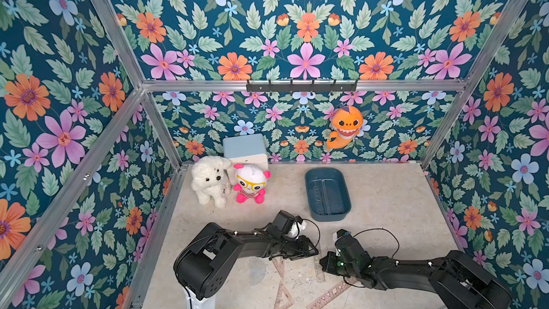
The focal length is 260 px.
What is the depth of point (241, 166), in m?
0.974
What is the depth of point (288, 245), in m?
0.827
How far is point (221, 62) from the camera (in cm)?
90.1
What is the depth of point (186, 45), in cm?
85.8
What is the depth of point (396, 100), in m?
1.021
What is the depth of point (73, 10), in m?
0.681
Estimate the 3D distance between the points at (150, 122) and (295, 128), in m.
0.599
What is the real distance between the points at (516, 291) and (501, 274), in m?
0.062
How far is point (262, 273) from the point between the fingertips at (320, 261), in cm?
21.0
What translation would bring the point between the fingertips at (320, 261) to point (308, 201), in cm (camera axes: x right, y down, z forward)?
-3.5, -20.8, 10.3
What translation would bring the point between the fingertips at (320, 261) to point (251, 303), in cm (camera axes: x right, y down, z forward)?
-23.5, 11.3, -7.9
